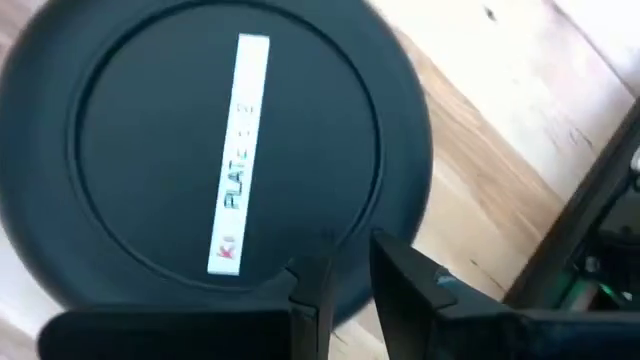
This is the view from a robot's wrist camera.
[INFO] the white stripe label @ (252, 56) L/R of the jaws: Left.
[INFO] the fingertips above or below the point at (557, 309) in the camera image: Above.
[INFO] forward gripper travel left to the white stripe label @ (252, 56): 1.9 inches.
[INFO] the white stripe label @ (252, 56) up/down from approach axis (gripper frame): Up 2.3 inches.
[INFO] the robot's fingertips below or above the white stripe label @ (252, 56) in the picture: Below.
